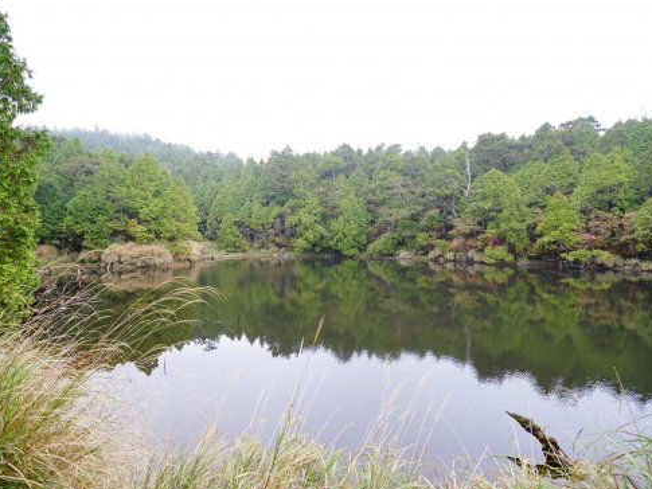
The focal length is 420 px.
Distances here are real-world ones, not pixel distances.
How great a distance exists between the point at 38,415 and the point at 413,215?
35603 mm

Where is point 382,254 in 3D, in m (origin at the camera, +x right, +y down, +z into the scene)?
(4.86, 0.85, 36.72)

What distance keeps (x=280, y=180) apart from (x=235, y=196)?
519cm

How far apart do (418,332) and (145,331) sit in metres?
8.16

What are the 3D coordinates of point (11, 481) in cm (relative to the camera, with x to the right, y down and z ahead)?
(-117, 88, 153)

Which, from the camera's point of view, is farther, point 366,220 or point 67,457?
point 366,220

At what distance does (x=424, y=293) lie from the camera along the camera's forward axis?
61.5ft

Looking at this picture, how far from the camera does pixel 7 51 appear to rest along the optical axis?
7.79 meters

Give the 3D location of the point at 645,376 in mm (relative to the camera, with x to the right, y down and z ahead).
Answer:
(6491, 2686, 8855)

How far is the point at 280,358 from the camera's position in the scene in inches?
397

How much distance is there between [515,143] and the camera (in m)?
38.3

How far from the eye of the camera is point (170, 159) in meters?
77.0

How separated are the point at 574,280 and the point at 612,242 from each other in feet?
20.1

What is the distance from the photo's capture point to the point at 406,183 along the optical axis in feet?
123

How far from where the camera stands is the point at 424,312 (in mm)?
15147

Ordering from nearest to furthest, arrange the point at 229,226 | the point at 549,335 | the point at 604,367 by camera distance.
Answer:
the point at 604,367 → the point at 549,335 → the point at 229,226

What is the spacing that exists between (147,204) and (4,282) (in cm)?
2178

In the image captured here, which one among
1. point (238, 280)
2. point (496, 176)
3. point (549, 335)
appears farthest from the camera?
point (496, 176)

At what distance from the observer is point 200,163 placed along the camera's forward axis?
62811 mm

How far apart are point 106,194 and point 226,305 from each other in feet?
53.9

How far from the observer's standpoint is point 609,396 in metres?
7.96

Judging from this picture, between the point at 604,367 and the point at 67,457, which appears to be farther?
the point at 604,367

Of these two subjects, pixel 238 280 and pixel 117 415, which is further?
pixel 238 280
